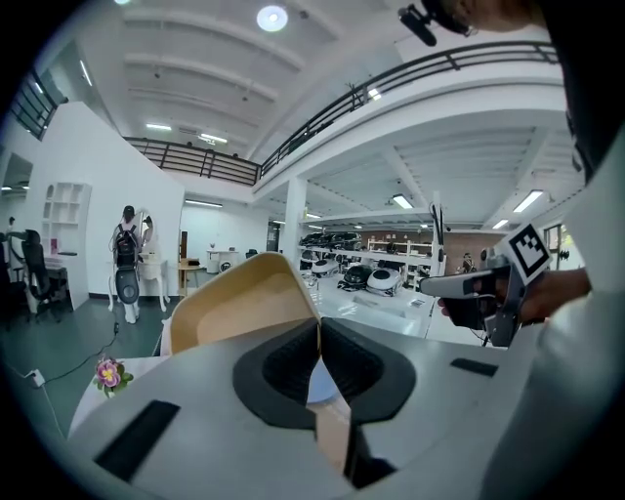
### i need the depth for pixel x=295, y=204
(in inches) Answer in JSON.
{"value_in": 94.9}

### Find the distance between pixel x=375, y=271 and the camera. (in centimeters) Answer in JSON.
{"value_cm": 156.5}

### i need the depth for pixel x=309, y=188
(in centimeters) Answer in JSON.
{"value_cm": 319.2}

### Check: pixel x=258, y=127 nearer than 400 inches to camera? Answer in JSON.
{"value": true}

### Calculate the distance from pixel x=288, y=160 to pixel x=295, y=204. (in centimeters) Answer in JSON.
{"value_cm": 88.0}

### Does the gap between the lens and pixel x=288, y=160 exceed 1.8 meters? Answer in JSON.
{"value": true}

